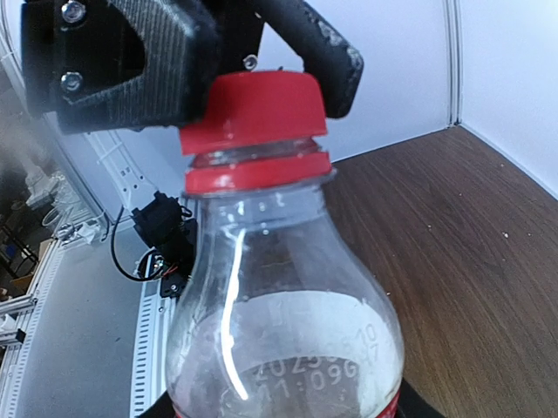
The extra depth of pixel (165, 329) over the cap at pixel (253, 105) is 38.0 cm.
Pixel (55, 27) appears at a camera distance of 5.7 cm.
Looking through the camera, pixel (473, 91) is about 60.6 cm away.
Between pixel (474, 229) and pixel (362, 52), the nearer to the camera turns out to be pixel (474, 229).
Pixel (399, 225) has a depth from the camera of 48.7 cm.
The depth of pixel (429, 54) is 61.0 cm.
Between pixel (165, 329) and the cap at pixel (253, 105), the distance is 47.9 cm.
